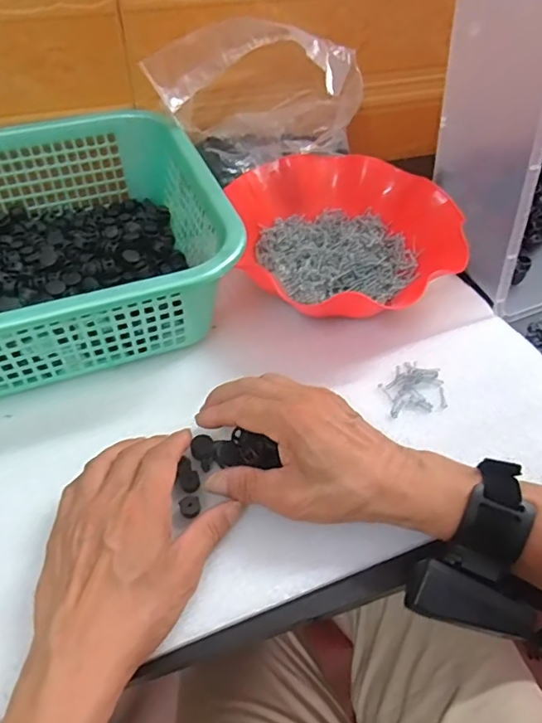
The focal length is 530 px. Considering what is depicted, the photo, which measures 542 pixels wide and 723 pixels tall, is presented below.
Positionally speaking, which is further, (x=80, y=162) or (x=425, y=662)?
(x=80, y=162)

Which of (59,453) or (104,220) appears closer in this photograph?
(59,453)

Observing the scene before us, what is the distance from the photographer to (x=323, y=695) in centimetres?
48.6

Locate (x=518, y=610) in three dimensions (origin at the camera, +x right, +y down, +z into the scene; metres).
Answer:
(0.144, 0.145, 0.311)

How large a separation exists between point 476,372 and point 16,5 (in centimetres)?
50.8

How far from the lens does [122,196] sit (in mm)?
593

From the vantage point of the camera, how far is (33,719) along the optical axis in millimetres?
253

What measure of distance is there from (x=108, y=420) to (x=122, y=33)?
1.221ft

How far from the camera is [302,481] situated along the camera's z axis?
335 mm

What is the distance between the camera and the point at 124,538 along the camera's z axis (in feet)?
0.96

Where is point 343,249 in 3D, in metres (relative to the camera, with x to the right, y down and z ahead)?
(0.069, -0.107, 0.510)

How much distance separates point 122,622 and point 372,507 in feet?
0.51

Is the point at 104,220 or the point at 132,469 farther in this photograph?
the point at 104,220

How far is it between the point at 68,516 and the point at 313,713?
29.7cm

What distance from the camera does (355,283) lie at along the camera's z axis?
49.9 cm

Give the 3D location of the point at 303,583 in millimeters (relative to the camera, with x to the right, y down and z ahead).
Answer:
(21, 140, 338)

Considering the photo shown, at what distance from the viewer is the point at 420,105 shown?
2.146ft

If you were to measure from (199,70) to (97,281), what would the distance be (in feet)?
0.73

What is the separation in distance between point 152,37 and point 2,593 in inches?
19.62

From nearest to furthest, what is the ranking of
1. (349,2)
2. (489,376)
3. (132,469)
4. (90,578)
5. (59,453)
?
(90,578) → (132,469) → (59,453) → (489,376) → (349,2)

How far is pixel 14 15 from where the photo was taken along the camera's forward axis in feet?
1.55

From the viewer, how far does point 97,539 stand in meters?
0.30

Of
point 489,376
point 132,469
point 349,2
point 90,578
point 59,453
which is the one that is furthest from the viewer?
point 349,2
